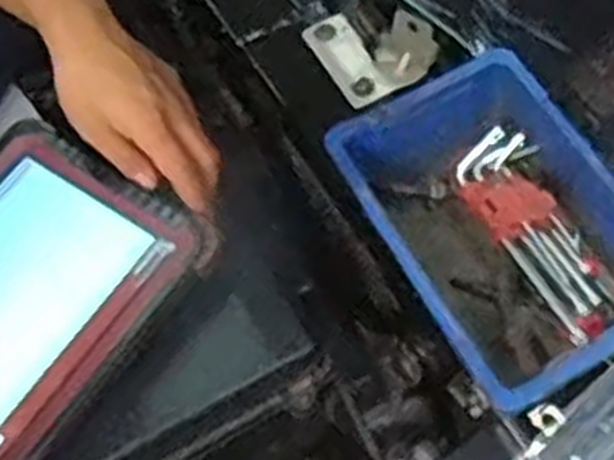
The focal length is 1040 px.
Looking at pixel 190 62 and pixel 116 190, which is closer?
pixel 116 190

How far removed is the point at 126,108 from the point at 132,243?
0.095 metres

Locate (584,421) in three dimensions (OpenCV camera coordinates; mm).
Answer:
(159, 110, 593)

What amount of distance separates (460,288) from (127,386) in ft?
0.783

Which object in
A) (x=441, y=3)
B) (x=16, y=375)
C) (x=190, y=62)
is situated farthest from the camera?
(x=190, y=62)

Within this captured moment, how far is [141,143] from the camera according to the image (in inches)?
27.80

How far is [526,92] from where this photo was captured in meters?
0.717

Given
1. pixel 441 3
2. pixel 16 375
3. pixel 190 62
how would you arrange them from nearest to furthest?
pixel 16 375, pixel 441 3, pixel 190 62

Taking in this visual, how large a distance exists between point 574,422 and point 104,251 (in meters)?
0.332

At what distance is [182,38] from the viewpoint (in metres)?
0.927

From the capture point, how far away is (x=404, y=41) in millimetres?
821

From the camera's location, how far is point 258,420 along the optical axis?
0.748 m

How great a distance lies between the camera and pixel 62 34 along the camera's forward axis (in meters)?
0.696

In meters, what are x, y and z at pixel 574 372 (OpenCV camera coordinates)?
(0.158, 0.085, 0.612)

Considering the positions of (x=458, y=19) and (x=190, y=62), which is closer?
(x=458, y=19)

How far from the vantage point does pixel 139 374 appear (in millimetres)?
711

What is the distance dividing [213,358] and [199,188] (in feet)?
0.390

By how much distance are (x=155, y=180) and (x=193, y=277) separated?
0.074m

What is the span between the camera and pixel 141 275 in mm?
717

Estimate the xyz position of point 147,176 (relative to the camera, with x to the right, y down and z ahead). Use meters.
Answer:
(-0.112, -0.038, 0.731)

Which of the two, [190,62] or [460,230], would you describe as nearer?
[460,230]

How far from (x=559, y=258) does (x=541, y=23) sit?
204mm

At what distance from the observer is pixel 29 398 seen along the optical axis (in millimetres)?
679
